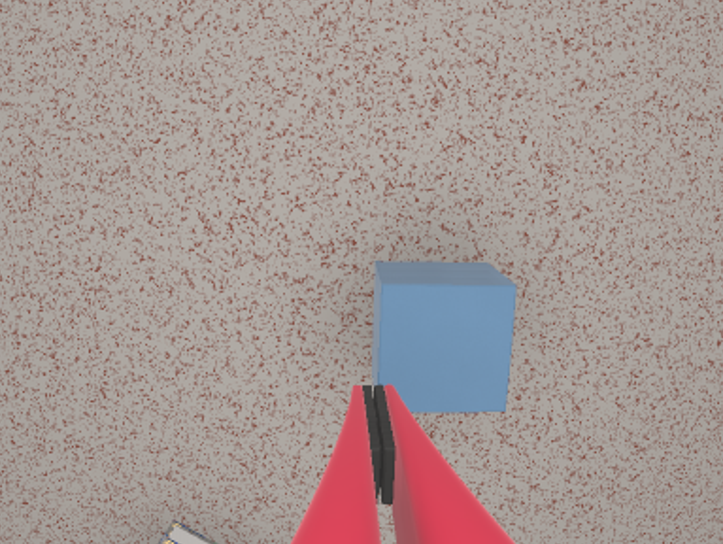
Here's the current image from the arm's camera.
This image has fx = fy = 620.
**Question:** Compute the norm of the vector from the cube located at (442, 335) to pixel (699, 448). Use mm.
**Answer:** 141 millimetres

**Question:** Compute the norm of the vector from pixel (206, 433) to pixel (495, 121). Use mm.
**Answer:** 150 millimetres

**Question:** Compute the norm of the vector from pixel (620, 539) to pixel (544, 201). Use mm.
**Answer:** 148 millimetres

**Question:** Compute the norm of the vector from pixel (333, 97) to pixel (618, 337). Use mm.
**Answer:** 133 millimetres

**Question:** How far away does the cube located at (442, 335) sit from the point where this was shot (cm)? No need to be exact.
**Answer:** 17 centimetres

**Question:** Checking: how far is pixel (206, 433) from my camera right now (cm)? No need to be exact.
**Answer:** 22 centimetres

